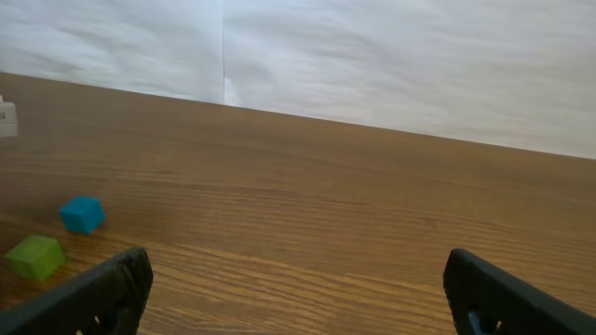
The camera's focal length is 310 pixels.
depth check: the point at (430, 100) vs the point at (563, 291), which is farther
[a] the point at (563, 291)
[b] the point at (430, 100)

b

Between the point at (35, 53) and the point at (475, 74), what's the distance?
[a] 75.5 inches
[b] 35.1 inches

b

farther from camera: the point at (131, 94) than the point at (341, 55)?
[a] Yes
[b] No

a

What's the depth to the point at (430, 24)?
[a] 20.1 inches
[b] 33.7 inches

a

